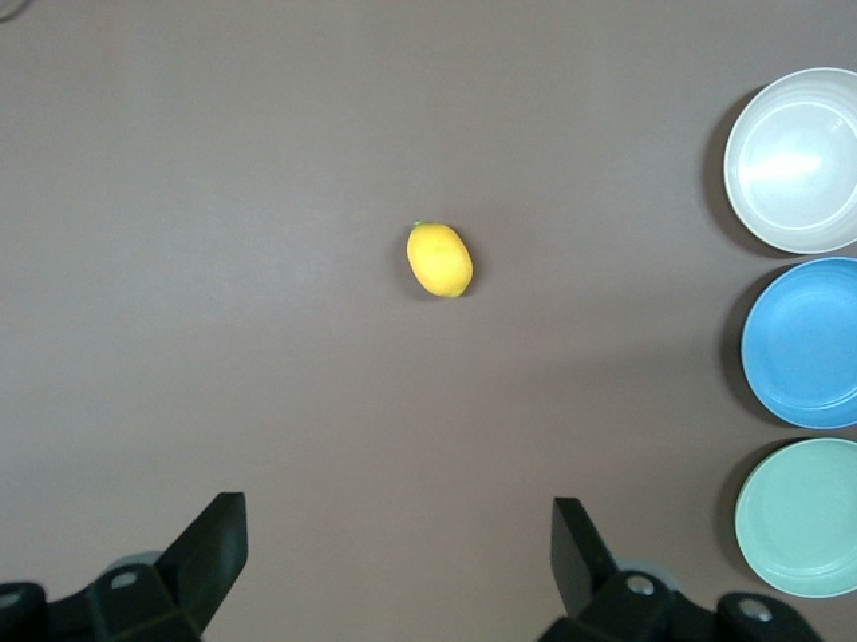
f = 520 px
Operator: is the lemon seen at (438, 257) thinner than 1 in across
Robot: No.
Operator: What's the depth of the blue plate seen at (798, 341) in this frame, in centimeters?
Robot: 60
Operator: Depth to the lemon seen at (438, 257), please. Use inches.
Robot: 22
